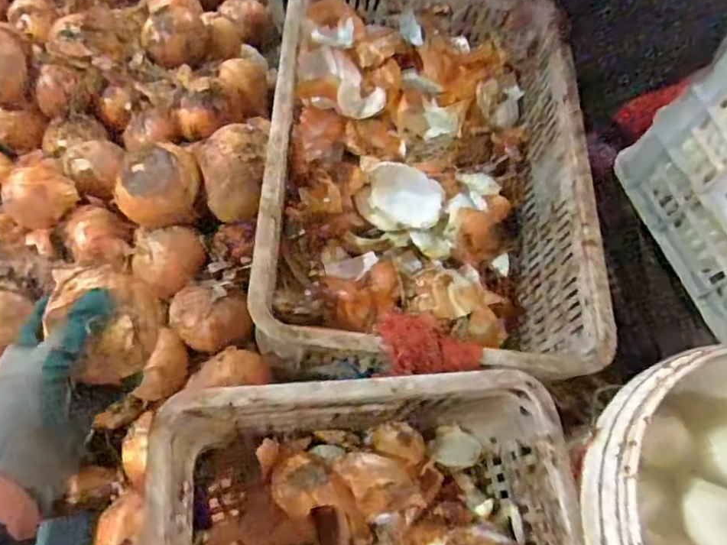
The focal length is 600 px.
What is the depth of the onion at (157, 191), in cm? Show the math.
Endpoints: (114, 185), (201, 185)
True span ≈ 10.5 cm
Span in the image = 201 − 114 = 87 px
Distance = focal length × true span ÷ span in the image = 600 × 10.5 ÷ 87 = 72.4 cm
